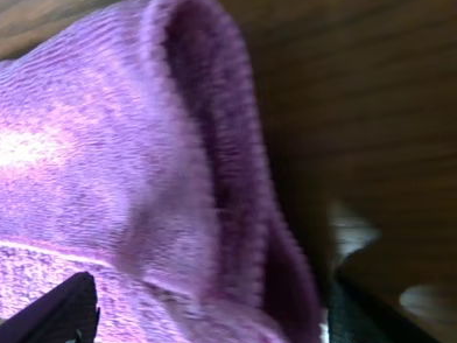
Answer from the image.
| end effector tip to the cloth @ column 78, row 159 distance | 63 mm |
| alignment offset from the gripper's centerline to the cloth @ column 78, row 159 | left by 43 mm; up by 22 mm |
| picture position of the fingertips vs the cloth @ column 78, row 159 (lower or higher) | lower |
